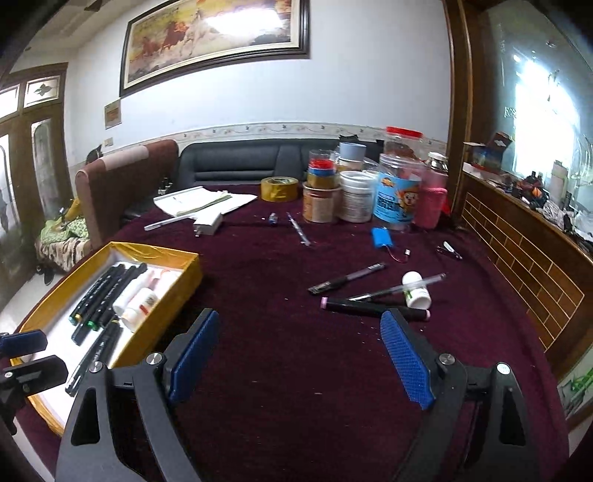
Between the desk at (296, 352) and the small white bottle at (418, 292), the lens is nearest to the desk.
In this image, the depth of the spot at (184, 142) is roughly 165.0 cm.
From the camera's viewpoint, the farther of the spot at (309, 203) and the spot at (346, 118) is the spot at (346, 118).
